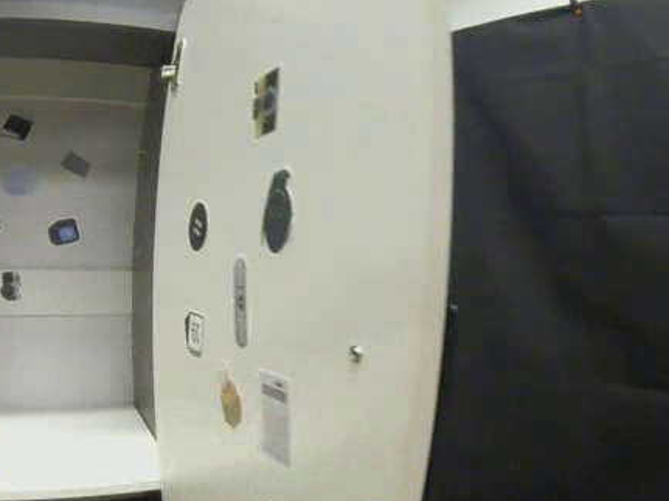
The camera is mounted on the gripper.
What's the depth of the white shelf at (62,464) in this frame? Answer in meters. Estimated at 0.228 m.
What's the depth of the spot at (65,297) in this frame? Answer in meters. Estimated at 0.316 m.
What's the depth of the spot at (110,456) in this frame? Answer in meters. Estimated at 0.249 m.
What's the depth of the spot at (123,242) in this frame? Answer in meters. Estimated at 0.339 m.
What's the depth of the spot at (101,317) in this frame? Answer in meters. Estimated at 0.330 m.
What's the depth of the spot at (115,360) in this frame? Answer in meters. Estimated at 0.333 m.
